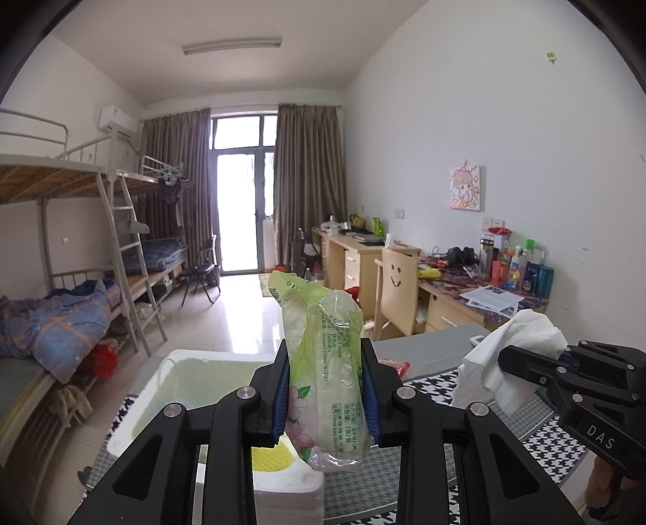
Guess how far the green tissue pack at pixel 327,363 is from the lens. 0.09 m.
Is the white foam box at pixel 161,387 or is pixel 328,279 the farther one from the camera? Pixel 328,279.
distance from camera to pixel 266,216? 3.74 m.
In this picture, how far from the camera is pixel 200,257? 2.86 m.
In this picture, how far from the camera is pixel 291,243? 3.60 m.
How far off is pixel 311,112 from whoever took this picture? 3.27 m.
